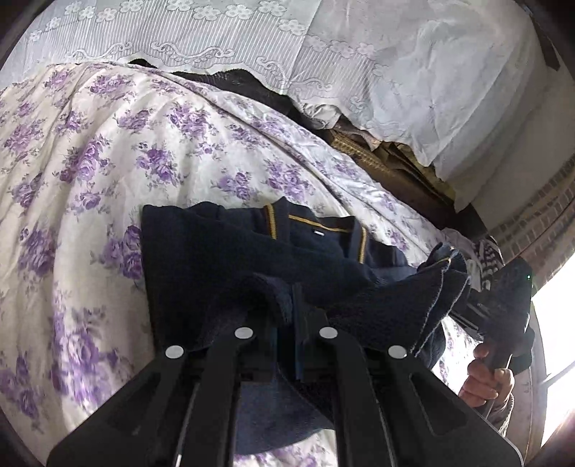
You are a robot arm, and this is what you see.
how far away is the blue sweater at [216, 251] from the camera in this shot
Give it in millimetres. It's about 167 mm away.
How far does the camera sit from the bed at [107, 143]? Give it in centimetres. That's 15.5 cm.
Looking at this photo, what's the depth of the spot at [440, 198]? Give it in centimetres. Somewhere near 67.6 cm.
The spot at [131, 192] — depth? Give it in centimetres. The camera is 15.2 cm from the spot at [131, 192].
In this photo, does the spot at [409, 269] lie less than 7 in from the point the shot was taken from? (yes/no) No.
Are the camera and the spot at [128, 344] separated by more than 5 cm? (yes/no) Yes.
